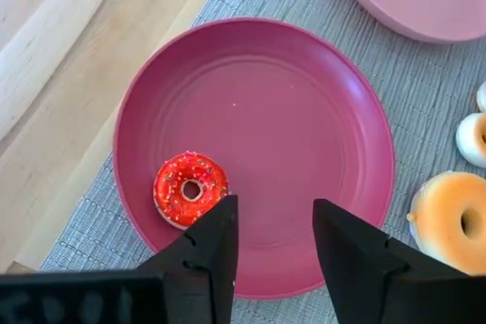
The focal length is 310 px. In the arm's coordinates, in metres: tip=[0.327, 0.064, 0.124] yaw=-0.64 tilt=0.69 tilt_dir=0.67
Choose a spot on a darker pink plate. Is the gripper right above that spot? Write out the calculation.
Darker pink plate: at (306, 98)
Where the gripper would land: (231, 235)
Error right in the picture ≈ 0.061 m
Error up in the picture ≈ 0.114 m
Picture right, in the arm's axes = (cos(yaw), sin(yaw)) = (cos(-0.64), sin(-0.64)) = (0.802, -0.597)
Picture up, in the arm's axes = (-sin(yaw), cos(yaw)) = (0.597, 0.802)
Move = error right × picture right + error up × picture up = 0.061 × (0.802, -0.597) + 0.114 × (0.597, 0.802) = (0.117, 0.055) m
Goal = tip + move = (0.327, 0.064) + (0.117, 0.055) = (0.444, 0.119) m
Length of the move = √(0.117² + 0.055²) = 0.129 m
Lined up (within 0.02 m)? 0.129 ≥ 0.02, so no
